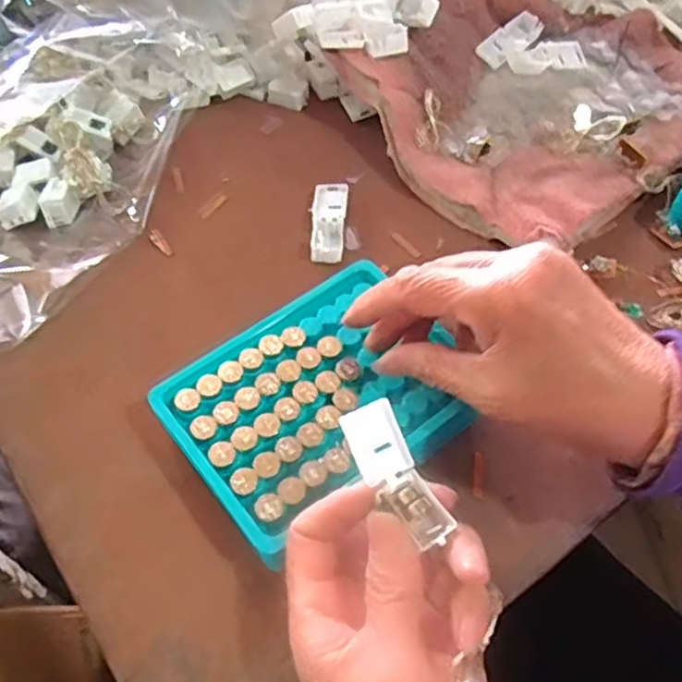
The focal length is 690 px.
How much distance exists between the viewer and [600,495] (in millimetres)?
314

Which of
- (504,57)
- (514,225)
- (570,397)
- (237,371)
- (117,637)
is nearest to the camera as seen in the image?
(570,397)

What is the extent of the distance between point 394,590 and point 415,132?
28.5cm

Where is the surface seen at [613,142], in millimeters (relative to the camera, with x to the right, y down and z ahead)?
(171, -124, 431)

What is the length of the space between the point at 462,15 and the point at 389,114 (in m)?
0.11

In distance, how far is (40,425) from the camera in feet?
1.08

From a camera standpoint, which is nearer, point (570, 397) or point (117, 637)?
point (570, 397)

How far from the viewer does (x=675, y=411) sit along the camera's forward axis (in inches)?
9.62

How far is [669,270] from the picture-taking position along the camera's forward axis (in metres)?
0.39

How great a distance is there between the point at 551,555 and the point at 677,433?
9.1 centimetres

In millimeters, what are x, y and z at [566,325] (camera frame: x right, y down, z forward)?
(83, -6, 253)

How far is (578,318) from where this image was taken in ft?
0.83

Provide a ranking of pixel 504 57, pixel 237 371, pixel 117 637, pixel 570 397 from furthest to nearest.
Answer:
pixel 504 57 → pixel 237 371 → pixel 117 637 → pixel 570 397

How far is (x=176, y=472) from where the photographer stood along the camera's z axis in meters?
0.32

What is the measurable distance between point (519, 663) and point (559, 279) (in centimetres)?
28.1

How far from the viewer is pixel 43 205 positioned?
39.5cm

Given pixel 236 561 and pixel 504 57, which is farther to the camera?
pixel 504 57

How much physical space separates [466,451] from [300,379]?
87 mm

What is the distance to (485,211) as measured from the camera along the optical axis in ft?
1.32

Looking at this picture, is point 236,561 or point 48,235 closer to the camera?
point 236,561

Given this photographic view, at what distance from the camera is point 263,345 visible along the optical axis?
0.33m

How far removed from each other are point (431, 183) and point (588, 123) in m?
0.12

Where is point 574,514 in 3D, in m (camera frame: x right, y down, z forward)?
(0.106, 0.079, 0.313)
